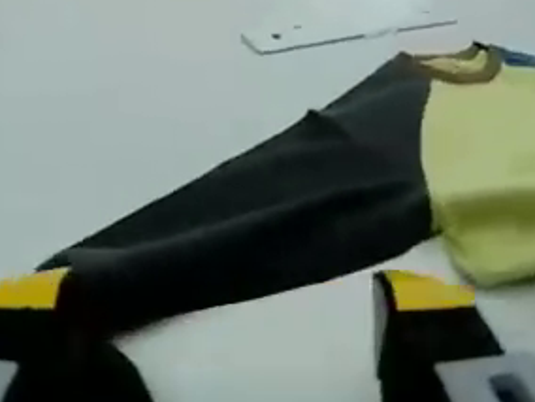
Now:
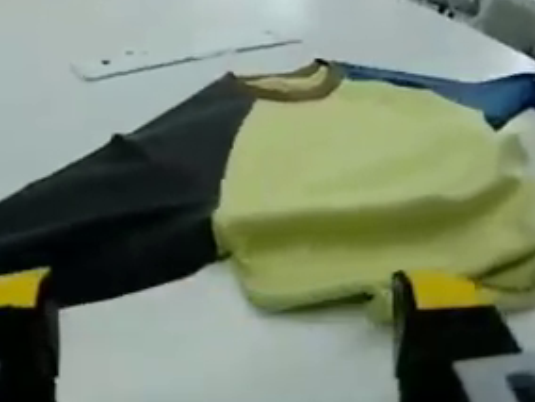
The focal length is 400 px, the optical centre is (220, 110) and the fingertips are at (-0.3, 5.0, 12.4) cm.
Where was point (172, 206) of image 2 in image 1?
[368, 189]
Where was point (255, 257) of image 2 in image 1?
[467, 234]
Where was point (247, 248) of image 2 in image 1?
[459, 225]
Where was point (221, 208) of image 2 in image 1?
[431, 187]
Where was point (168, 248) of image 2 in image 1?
[377, 230]
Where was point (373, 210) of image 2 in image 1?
out of view
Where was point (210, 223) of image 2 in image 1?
[428, 201]
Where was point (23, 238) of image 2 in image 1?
[236, 222]
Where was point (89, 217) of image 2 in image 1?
[303, 197]
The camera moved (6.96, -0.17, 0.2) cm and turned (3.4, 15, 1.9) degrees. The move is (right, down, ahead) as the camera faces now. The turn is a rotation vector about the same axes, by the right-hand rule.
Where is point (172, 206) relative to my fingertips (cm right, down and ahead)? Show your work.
In image 1: (368, 189)
Lens distortion: too large to triangulate
Estimated depth: about 24.3 cm
Right of the camera: about -3.0 cm
Down from the camera: about 6.0 cm
From the fingertips = (right, down, depth) - fingertips = (-3.0, 6.0, 24.3) - (-0.3, 5.0, 12.4) = (-2.7, 1.0, 11.9) cm
Between the fingers? no
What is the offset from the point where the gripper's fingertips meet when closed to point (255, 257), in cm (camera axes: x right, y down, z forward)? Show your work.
In image 1: (467, 234)
Lens distortion: too large to triangulate
Estimated depth: about 21.5 cm
Right of the camera: about 2.0 cm
Down from the camera: about 8.3 cm
From the fingertips = (right, down, depth) - fingertips = (2.0, 8.3, 21.5) - (-0.3, 5.0, 12.4) = (2.3, 3.3, 9.1) cm
Between the fingers? no
